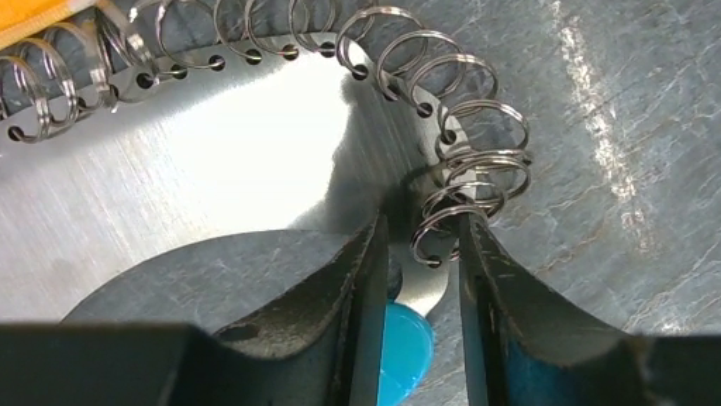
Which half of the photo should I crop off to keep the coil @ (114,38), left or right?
right
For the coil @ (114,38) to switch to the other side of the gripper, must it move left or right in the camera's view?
right
